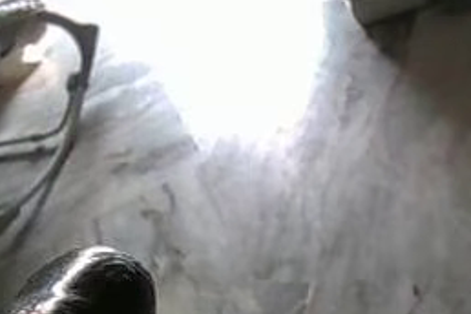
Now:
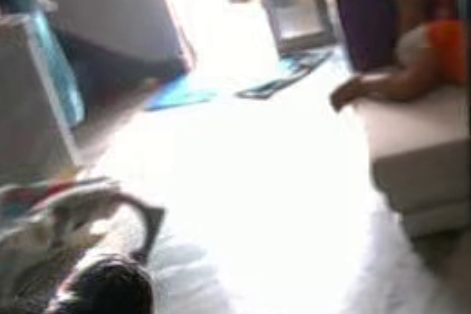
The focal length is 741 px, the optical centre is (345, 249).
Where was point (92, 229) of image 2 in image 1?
[23, 56]
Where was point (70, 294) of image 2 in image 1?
on the gripper
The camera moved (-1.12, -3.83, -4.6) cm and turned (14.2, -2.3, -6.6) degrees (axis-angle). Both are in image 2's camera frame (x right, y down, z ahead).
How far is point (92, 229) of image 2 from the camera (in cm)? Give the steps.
Match in image 1: (23, 56)
Lens distortion: small
Corrected for the turn = (23, 56) rotated by (-14.2, 2.3, 6.6) degrees = (82, 213)
Disparity in y = 213 − 229 = -16 px
Pixels from centre = 213 − 249 = -36 px
Depth = (focal length × move down − pixels from centre × move ahead) ÷ disparity = (741 × (-3.83) − (-36) × (-4.6)) ÷ (-16) = (-2838.03 − 165.6) ÷ (-16) = -3003.63 ÷ (-16) = 187.7 cm
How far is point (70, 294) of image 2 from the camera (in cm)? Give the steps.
Match in image 1: it moves with the camera, so can't triangulate
Depth ≈ 8.3 cm
